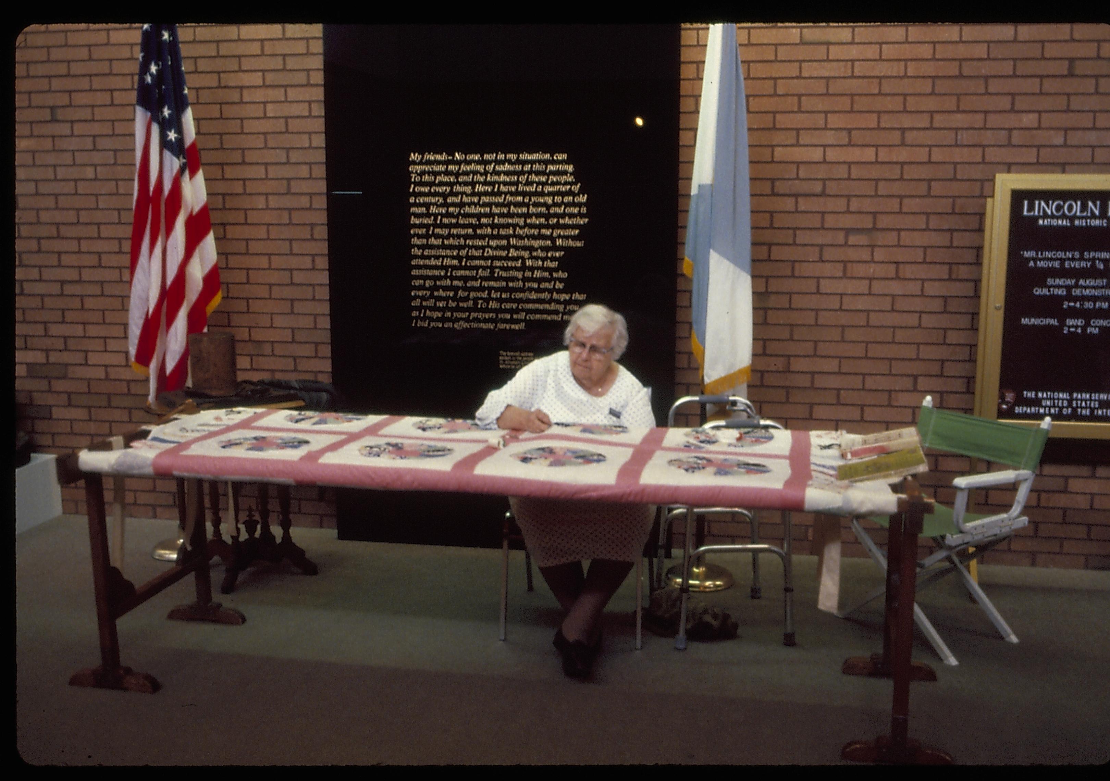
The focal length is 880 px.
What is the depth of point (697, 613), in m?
3.44
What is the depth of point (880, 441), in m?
2.85
